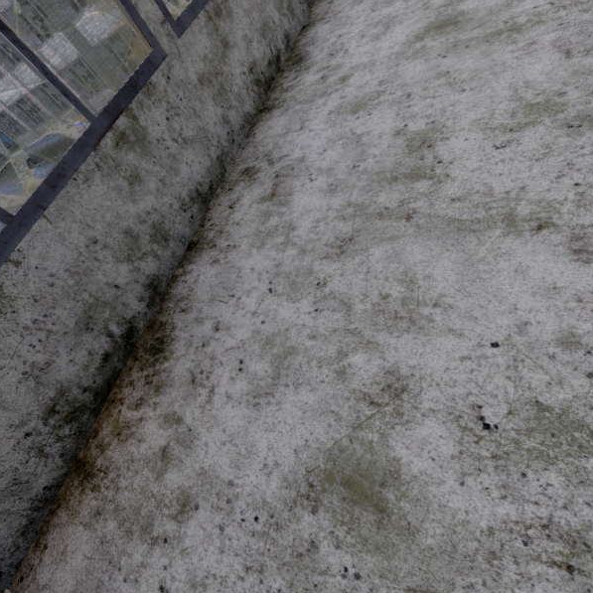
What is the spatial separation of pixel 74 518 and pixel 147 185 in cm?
188

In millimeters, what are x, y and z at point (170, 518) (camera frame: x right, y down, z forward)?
(-529, 933, 1313)

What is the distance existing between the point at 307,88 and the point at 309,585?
3249mm

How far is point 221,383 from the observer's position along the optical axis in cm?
156

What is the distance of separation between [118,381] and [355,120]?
230 cm

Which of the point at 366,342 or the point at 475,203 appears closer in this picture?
the point at 366,342

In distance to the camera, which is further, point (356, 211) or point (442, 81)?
point (442, 81)

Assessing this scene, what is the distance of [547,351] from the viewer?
105 centimetres

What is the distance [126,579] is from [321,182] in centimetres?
219

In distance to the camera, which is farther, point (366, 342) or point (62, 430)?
point (62, 430)

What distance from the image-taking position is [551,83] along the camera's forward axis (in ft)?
5.35

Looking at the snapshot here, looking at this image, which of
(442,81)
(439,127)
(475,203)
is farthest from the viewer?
(442,81)

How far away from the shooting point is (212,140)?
98.7 inches

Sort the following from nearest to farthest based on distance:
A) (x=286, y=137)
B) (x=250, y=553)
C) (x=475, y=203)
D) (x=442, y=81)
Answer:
(x=250, y=553), (x=475, y=203), (x=442, y=81), (x=286, y=137)

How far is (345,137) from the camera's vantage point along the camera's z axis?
2166 millimetres

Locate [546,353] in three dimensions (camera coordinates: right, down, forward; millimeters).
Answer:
(822, 187, 1052)

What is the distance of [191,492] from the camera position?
133cm

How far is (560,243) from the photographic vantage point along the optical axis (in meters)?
1.21

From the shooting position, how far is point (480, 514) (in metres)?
0.92

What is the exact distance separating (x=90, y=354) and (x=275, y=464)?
1247mm

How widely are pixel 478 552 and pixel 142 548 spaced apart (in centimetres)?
126

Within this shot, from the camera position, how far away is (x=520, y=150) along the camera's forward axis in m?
1.50

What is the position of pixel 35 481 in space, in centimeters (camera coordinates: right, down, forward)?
(-131, 93, 156)
